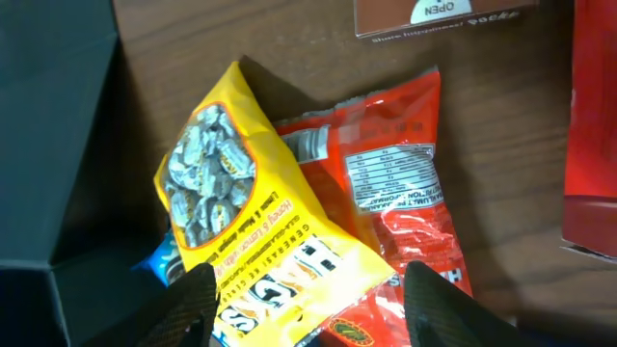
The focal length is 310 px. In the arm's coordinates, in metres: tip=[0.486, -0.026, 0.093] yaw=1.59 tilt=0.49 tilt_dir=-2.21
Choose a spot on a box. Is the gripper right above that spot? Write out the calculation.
Box: pixel (390, 19)
Going straight down, the gripper lands at: (364, 218)
Gap right in the picture ≈ 0.011 m
Gap up in the picture ≈ 0.100 m
Picture right, in the arm's axes = (cos(yaw), sin(yaw)) = (cos(1.59), sin(1.59)) = (-0.019, 1.000)
Picture up, in the arm's axes = (-sin(yaw), cos(yaw)) = (-1.000, -0.019)
Move = gap right × picture right + gap up × picture up = 0.011 × (-0.019, 1.000) + 0.100 × (-1.000, -0.019) = (-0.100, 0.009) m
Target = tip + move = (0.486, -0.026) + (-0.100, 0.009) = (0.386, -0.017) m
Length of the move = √((-0.100)² + 0.009²) = 0.100 m
Lined up (within 0.02 m)? 0.100 ≥ 0.02, so no
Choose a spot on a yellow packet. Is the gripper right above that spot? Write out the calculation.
Yellow packet: pixel (283, 298)
Going straight down, the gripper lands at: (364, 218)
Gap right in the picture ≈ -0.043 m
Gap up in the picture ≈ -0.049 m
Picture right, in the arm's axes = (cos(yaw), sin(yaw)) = (cos(1.59), sin(1.59)) = (-0.019, 1.000)
Picture up, in the arm's axes = (-sin(yaw), cos(yaw)) = (-1.000, -0.019)
Move = gap right × picture right + gap up × picture up = -0.043 × (-0.019, 1.000) + (-0.049) × (-1.000, -0.019) = (0.050, -0.042) m
Target = tip + move = (0.486, -0.026) + (0.050, -0.042) = (0.536, -0.068) m
Length of the move = √(0.050² + (-0.042)²) = 0.065 m
Lined up (within 0.02 m)? 0.065 ≥ 0.02, so no
